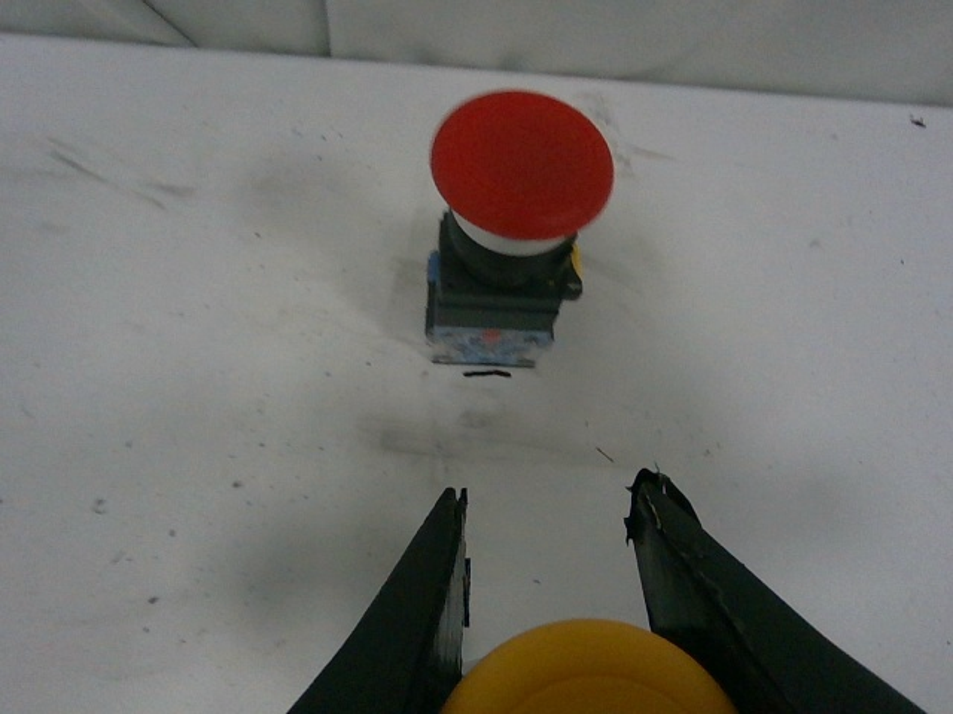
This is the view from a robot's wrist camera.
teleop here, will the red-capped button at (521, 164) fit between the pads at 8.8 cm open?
yes
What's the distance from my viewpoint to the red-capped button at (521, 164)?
about 12 cm
